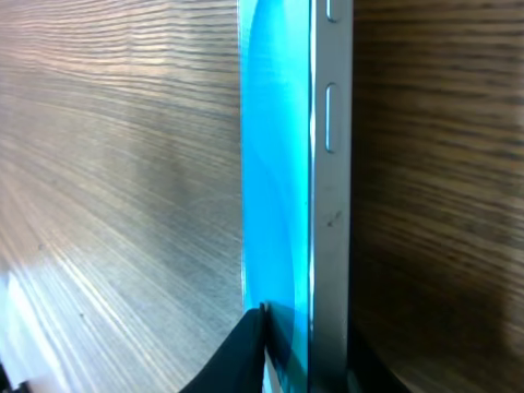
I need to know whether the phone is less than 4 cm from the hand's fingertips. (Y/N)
N.
